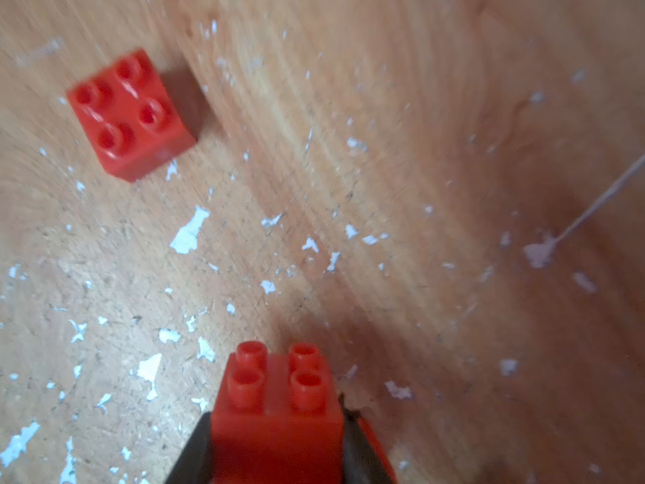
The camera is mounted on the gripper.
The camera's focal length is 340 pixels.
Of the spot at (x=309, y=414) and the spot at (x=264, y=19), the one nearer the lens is the spot at (x=309, y=414).
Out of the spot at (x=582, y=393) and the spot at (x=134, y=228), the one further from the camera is the spot at (x=582, y=393).
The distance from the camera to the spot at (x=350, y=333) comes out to 137 mm.
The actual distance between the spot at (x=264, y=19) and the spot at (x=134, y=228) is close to 95 mm.
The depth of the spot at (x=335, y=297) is 136 mm.
